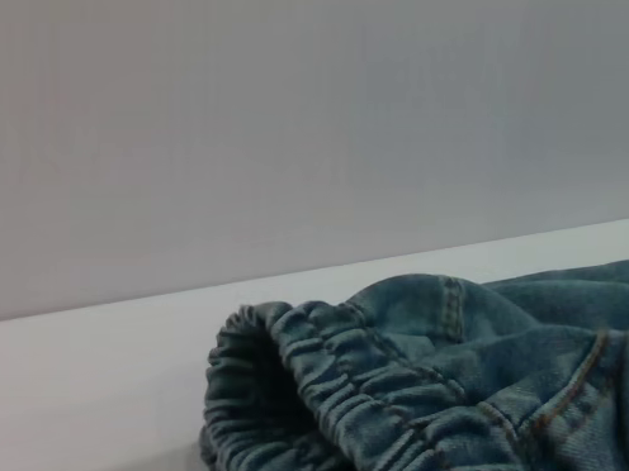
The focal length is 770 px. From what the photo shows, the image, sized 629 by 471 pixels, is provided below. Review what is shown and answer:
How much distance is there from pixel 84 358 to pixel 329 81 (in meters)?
0.170

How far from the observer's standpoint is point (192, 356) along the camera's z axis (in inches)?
13.44

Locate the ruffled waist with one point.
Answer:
[350,422]

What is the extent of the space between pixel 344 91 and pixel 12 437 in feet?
0.698

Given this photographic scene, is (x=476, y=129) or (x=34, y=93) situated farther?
(x=476, y=129)

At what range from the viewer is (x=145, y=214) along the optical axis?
360 mm

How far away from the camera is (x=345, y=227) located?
0.417 m

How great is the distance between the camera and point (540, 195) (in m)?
0.474

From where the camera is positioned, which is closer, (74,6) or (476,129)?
(74,6)

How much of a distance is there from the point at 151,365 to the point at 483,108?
222 mm

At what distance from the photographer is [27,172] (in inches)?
12.88

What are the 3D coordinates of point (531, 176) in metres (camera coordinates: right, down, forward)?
(0.129, -0.035, 0.463)

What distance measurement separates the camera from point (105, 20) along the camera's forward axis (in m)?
0.313

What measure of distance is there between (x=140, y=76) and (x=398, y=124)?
0.138 meters

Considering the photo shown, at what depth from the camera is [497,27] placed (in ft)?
1.312

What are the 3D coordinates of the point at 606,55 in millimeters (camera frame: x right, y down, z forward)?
(165, -102, 443)

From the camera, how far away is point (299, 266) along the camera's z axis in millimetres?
416
